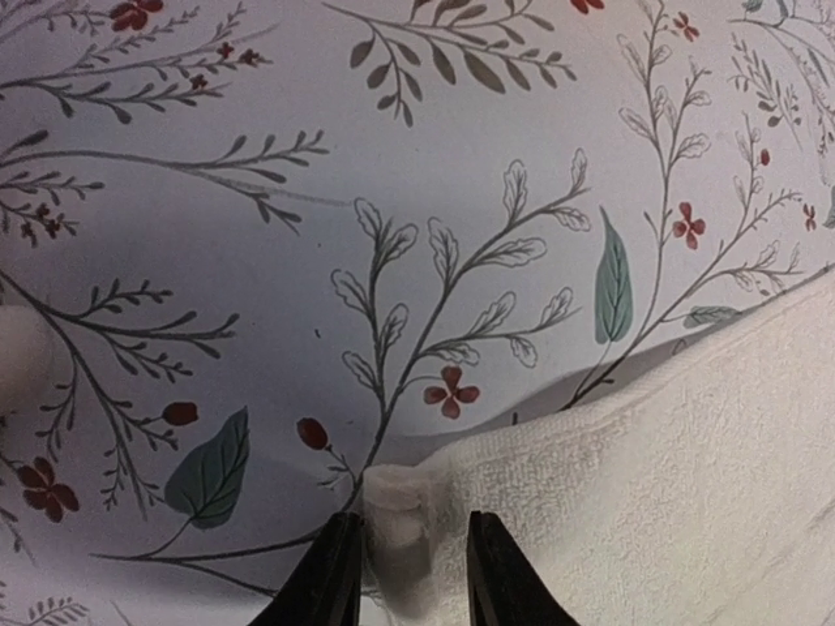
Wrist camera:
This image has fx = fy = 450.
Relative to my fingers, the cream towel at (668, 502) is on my right.
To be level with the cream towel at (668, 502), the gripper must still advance 16 mm.
